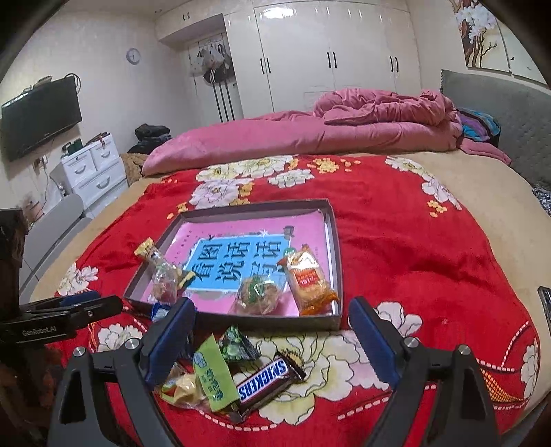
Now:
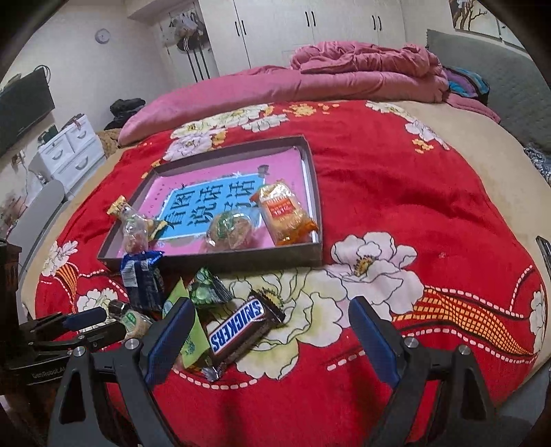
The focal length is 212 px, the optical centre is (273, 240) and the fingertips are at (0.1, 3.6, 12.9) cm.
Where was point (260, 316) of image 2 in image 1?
[284, 374]
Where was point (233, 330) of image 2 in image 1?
[260, 384]
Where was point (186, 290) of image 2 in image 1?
[216, 345]
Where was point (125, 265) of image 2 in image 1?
[156, 313]
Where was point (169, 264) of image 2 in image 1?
[201, 320]
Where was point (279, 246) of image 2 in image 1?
[304, 315]
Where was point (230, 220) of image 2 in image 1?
[261, 286]
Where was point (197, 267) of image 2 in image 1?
[227, 325]
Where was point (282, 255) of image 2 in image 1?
[307, 323]
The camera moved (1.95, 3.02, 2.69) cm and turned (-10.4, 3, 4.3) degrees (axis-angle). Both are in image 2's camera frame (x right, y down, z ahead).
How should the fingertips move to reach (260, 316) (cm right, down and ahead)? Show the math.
In image 1: (284, 374)
Lens distortion: too large to triangulate
Depth ≈ 16.1 cm
Right of the camera ≈ -1.0 cm
Down from the camera ≈ 6.1 cm
From the fingertips = (right, down, depth) − fingertips = (-1.0, 6.1, 16.1) − (0.1, 3.6, 12.9) = (-1.1, 2.5, 3.2) cm
Would the fingertips close on that exact spot? no
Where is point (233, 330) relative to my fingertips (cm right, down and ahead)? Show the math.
In image 1: (260, 384)
Lens distortion: too large to triangulate
Depth ≈ 15.7 cm
Right of the camera ≈ -3.2 cm
Down from the camera ≈ 7.2 cm
From the fingertips = (right, down, depth) − fingertips = (-3.2, 7.2, 15.7) − (0.1, 3.6, 12.9) = (-3.3, 3.6, 2.8) cm
Would the fingertips close on that exact spot? no
